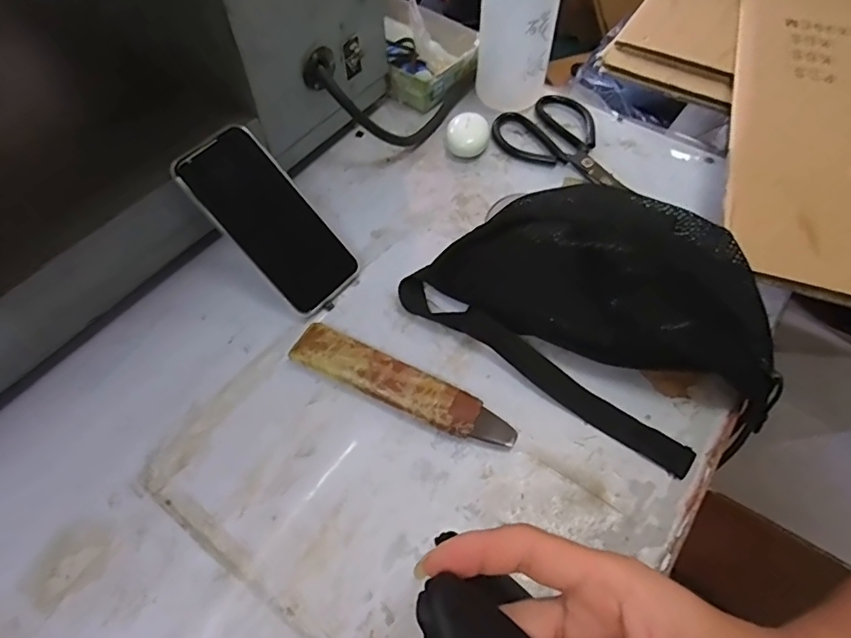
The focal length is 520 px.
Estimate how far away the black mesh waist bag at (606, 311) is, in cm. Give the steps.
Opposite edges: (455, 240), (759, 430)
Physical size across the line of sight ≈ 28.0 cm
Size in the image = √((759 - 455)² + (430 - 240)²) = 358 px
Distance = focal length × physical size / size in the image = 520 × 28.0 / 358 = 40.7 cm
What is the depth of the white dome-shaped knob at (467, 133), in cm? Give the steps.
Opposite edges: (467, 112), (467, 159)
Physical size across the line of sight ≈ 5.1 cm
Size in the image = 159 - 112 = 47 px
Distance = focal length × physical size / size in the image = 520 × 5.1 / 47 = 56.4 cm
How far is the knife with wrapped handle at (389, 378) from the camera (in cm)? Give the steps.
Opposite edges: (299, 337), (516, 439)
Physical size across the line of sight ≈ 19.0 cm
Size in the image = √((516 - 299)² + (439 - 337)²) = 240 px
Distance = focal length × physical size / size in the image = 520 × 19.0 / 240 = 41.2 cm
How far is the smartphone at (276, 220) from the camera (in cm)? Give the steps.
Opposite edges: (201, 145), (336, 295)
Physical size across the line of sight ≈ 17.4 cm
Size in the image = √((336 - 201)² + (295 - 145)²) = 202 px
Distance = focal length × physical size / size in the image = 520 × 17.4 / 202 = 44.8 cm
